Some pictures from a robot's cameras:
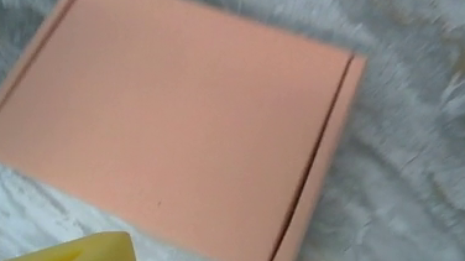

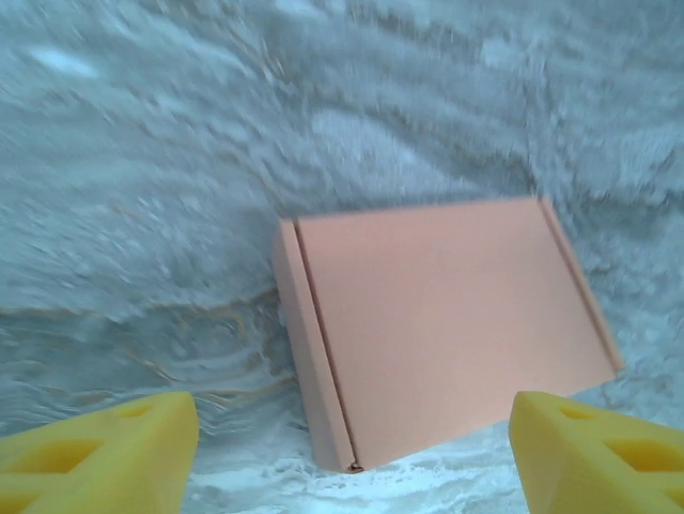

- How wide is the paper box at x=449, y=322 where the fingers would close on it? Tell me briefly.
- Approximately 10.0cm.
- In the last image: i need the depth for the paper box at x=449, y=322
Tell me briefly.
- 18.3cm from the camera.
